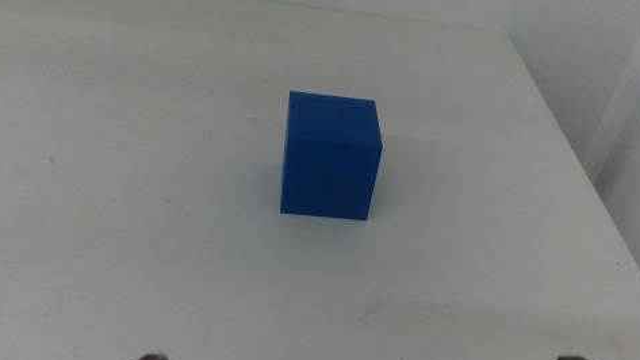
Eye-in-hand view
the small deep-blue cube camera distance (centimeters)	33
width of the small deep-blue cube (centimeters)	5
